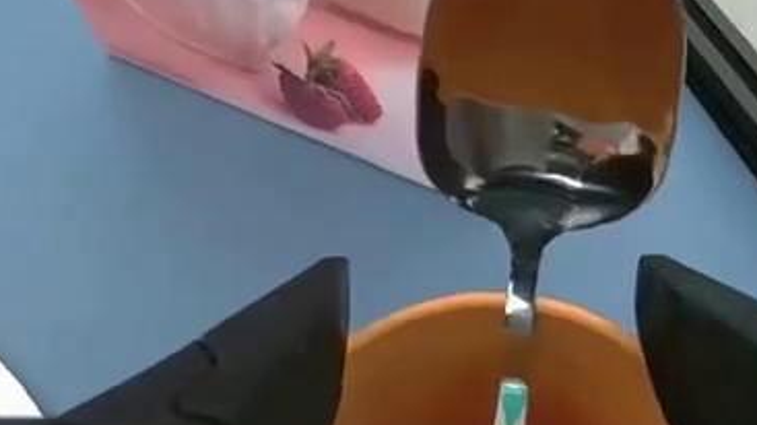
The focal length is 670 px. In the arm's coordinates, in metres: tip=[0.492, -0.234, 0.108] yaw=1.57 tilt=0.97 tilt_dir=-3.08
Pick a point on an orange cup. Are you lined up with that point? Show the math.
Orange cup: pixel (588, 411)
Where the gripper would land, going straight down: (486, 301)
Offset right in the picture ≈ 0.018 m
Offset up in the picture ≈ -0.014 m
Picture right, in the arm's axes = (cos(yaw), sin(yaw)) = (cos(1.57), sin(1.57)) = (0.001, 1.000)
Picture up, in the arm's axes = (-sin(yaw), cos(yaw)) = (-1.000, 0.001)
Move = offset right × picture right + offset up × picture up = 0.018 × (0.001, 1.000) + (-0.014) × (-1.000, 0.001) = (0.014, 0.018) m
Goal = tip + move = (0.492, -0.234) + (0.014, 0.018) = (0.506, -0.216) m
Distance to move = √(0.014² + 0.018²) = 0.023 m
Lined up (within 0.02 m)? 0.023 ≥ 0.02, so no
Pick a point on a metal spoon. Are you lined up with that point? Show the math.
Metal spoon: pixel (547, 60)
Where the gripper would land, going straight down: (486, 301)
Offset right in the picture ≈ 0.012 m
Offset up in the picture ≈ 0.034 m
Picture right, in the arm's axes = (cos(yaw), sin(yaw)) = (cos(1.57), sin(1.57)) = (0.001, 1.000)
Picture up, in the arm's axes = (-sin(yaw), cos(yaw)) = (-1.000, 0.001)
Move = offset right × picture right + offset up × picture up = 0.012 × (0.001, 1.000) + 0.034 × (-1.000, 0.001) = (-0.034, 0.012) m
Goal = tip + move = (0.492, -0.234) + (-0.034, 0.012) = (0.458, -0.222) m
Distance to move = √((-0.034)² + 0.012²) = 0.036 m
Lined up (within 0.02 m)? 0.036 ≥ 0.02, so no
